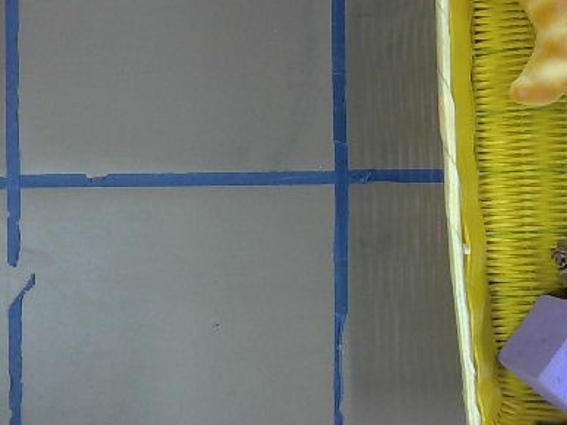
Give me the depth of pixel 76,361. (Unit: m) about 0.503 metres
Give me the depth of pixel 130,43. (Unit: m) about 0.493 metres
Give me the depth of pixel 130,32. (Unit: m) about 0.493 metres
